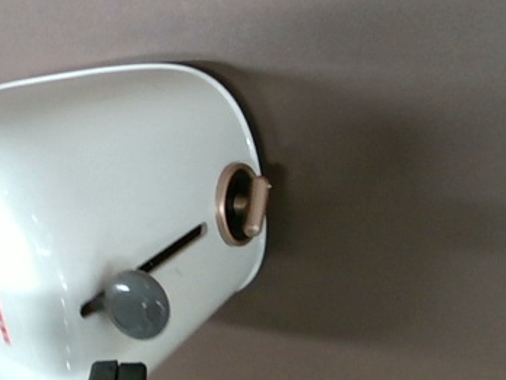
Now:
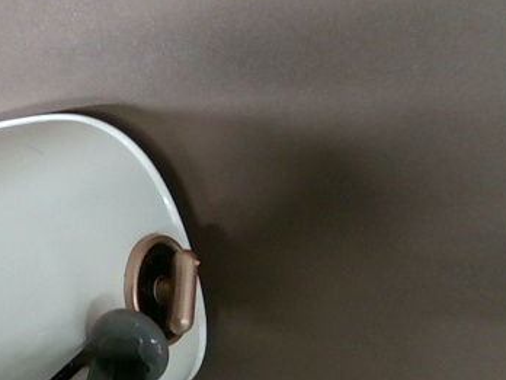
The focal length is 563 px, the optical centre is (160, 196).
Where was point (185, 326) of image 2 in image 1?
[255, 231]
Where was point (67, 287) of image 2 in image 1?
[180, 188]
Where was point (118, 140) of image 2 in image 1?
[216, 89]
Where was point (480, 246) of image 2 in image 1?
[487, 194]
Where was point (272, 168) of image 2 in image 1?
[333, 121]
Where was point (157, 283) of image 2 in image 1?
[237, 199]
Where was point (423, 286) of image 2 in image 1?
[440, 222]
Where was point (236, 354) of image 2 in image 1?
[284, 269]
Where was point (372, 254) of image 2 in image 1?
[404, 194]
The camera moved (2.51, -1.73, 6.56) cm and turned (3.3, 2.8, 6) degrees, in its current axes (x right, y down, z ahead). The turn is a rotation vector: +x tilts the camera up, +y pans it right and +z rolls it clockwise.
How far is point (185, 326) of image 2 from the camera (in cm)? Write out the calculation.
Same point in image 1: (255, 231)
Lens distortion: small
Corrected for the turn = (255, 231) rotated by (-3.3, -2.8, -6) degrees = (232, 255)
Shift in y = 255 - 326 = -71 px
Pixels from centre = 255 - 196 = 59 px
Depth = (focal length · move down - pixels from centre · move ahead) / shift = (563 · (-1.73) - 59 · 6.56) / (-71) = (-973.99 - 387.04) / (-71) = -1361.03 / (-71) = 19.2 cm
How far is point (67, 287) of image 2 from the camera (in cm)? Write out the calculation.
Same point in image 1: (180, 188)
Lens distortion: small
Corrected for the turn = (180, 188) rotated by (-3.3, -2.8, -6) degrees = (153, 220)
Shift in x = 153 - 67 = 86 px
Pixels from centre = 153 - 160 = -7 px
Depth = (focal length · move right - pixels from centre · move ahead) / shift = (563 · 2.51 - (-7) · 6.56) / 86 = (1413.13 - (-45.92)) / 86 = 1459.05 / 86 = 17.0 cm
